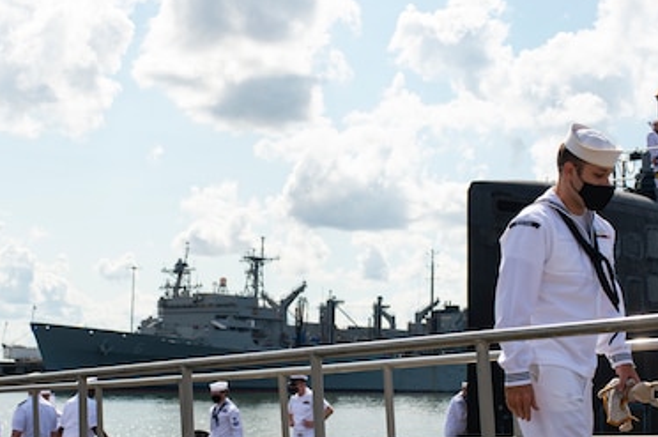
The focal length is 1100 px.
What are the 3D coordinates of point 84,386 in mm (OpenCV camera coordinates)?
(-1400, 960, 6217)

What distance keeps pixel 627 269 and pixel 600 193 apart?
687cm

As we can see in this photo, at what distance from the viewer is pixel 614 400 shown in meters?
4.75

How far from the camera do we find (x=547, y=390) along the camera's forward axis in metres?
4.63

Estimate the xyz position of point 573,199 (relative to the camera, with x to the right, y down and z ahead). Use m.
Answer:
(1.11, -0.09, 5.08)

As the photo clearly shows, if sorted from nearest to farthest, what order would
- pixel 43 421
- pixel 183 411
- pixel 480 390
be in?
pixel 480 390 < pixel 183 411 < pixel 43 421

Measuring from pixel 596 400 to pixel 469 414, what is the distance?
1236 millimetres

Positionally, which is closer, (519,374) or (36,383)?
(519,374)

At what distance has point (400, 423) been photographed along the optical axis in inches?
2176

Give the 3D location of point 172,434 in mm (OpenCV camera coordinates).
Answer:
(-6973, 9620, 48591)

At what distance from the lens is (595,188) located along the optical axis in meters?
5.03

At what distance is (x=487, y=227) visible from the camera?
1115cm

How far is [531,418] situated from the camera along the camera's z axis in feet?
15.3

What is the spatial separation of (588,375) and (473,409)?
20.3 feet

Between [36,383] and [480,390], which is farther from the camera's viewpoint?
[36,383]

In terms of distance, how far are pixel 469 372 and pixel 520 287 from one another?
5.89 m

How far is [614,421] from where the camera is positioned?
4730mm

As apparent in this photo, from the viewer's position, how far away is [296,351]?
5164 millimetres

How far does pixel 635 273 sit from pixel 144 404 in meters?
68.3

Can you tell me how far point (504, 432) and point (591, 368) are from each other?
6494mm

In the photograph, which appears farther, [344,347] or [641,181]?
[641,181]

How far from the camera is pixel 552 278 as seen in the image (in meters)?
4.97

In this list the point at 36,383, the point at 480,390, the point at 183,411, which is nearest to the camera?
the point at 480,390
